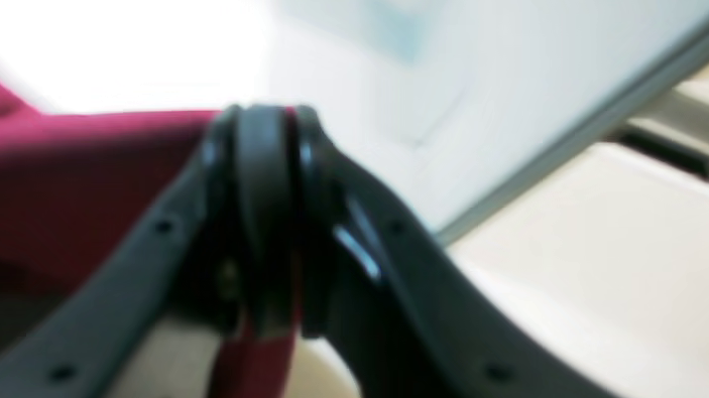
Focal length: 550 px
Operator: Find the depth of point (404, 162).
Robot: Approximately 20.6in
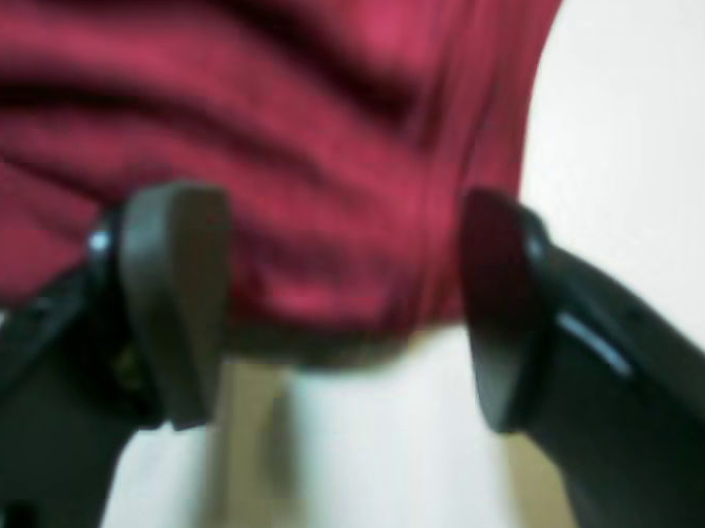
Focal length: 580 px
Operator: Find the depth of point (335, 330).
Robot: Approximately 5.5in
